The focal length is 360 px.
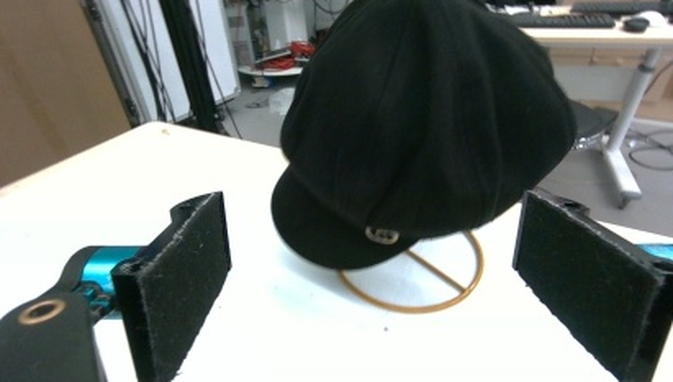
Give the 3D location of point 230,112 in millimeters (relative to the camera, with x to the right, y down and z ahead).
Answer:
(-760, -561, 2532)

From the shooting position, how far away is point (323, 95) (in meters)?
0.235

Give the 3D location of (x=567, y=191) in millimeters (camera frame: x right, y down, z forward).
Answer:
(983, 0, 1515)

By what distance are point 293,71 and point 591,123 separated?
228.6 cm

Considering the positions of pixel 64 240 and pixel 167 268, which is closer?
pixel 167 268

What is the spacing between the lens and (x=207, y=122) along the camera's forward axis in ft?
5.009

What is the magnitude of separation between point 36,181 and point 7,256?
21.8 cm

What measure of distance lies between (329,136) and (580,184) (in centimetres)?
168.6

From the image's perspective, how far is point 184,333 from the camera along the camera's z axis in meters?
0.074

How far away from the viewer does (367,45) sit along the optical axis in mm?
221

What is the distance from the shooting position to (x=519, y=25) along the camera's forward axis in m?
1.278

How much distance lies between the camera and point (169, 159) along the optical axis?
1.980 ft

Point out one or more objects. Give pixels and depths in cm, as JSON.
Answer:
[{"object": "cap", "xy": [424, 118], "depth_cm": 20.7}]

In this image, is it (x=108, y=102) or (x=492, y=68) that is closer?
(x=492, y=68)

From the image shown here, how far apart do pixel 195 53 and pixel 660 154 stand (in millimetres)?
2145

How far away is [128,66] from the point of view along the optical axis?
181.8 cm

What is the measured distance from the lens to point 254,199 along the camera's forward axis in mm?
487

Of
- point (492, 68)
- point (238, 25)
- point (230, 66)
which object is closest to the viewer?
point (492, 68)
